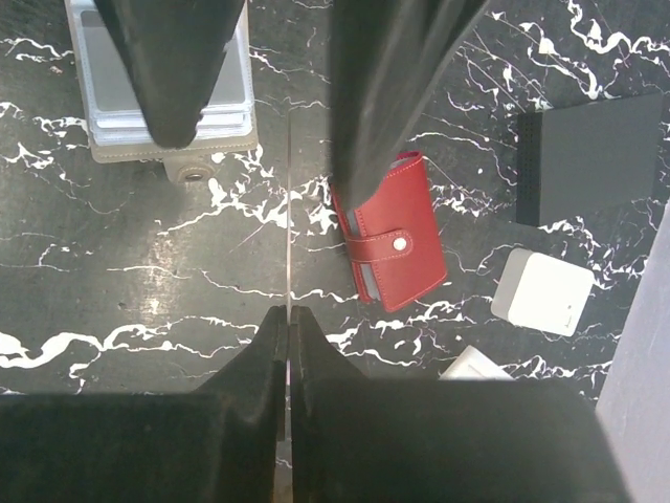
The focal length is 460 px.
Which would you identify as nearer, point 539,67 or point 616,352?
point 539,67

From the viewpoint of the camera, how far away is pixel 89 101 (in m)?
0.237

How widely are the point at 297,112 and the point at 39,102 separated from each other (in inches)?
6.30

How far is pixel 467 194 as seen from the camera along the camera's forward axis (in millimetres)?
406

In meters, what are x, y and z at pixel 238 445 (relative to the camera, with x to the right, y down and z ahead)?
(-0.009, 0.019, 0.043)

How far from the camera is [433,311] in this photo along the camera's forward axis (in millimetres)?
418

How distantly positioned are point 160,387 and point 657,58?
558mm

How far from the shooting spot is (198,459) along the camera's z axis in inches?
1.18

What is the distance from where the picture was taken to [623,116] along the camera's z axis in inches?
17.32

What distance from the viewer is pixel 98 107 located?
23.9 cm

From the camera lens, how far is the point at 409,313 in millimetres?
405

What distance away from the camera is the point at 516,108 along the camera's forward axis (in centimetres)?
41.0

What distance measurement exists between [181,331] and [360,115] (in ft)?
0.868

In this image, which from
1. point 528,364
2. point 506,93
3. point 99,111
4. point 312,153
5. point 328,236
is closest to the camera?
point 99,111

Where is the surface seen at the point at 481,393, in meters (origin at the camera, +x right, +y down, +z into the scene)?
(0.011, 0.010, 0.034)

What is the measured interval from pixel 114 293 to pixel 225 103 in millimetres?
142

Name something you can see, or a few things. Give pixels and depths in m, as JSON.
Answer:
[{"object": "small grey folding card holder", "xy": [108, 147], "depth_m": 0.254}]

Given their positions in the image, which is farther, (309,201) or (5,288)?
(309,201)
